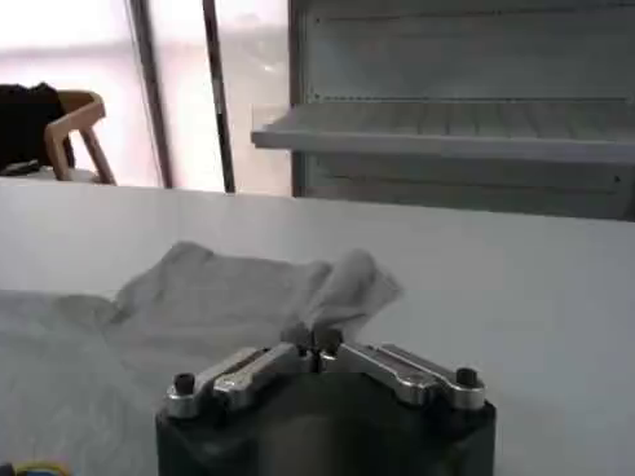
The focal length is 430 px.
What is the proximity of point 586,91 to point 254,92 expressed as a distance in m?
1.030

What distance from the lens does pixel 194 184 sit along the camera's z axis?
5.980ft

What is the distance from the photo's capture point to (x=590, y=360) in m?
0.207

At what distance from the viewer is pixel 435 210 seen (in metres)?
0.377

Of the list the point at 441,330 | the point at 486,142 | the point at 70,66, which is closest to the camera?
the point at 441,330

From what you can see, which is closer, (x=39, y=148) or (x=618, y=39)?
(x=618, y=39)

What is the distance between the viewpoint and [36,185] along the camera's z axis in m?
0.482

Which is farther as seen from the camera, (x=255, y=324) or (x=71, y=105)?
(x=71, y=105)

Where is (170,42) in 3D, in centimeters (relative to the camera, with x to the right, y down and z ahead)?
(-55.6, -73.6, 159.7)

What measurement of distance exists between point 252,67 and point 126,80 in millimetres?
599

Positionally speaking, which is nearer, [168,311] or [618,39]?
[168,311]

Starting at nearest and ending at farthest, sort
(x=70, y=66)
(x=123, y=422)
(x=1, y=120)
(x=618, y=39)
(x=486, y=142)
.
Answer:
1. (x=123, y=422)
2. (x=486, y=142)
3. (x=618, y=39)
4. (x=1, y=120)
5. (x=70, y=66)

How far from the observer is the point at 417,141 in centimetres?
87.1

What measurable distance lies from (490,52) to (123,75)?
140.1cm

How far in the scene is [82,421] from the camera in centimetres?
17.8

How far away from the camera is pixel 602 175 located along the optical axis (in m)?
1.123

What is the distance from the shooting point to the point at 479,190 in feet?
4.026

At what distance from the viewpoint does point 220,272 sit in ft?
0.952

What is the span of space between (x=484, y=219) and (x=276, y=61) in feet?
4.275

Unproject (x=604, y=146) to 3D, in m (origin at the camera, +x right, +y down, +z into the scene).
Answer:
(0.516, -0.164, 0.788)

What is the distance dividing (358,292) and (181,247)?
14.6 centimetres

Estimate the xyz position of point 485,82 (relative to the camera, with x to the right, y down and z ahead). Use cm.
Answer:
(43.8, -40.6, 114.0)

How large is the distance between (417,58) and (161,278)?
3.535 ft
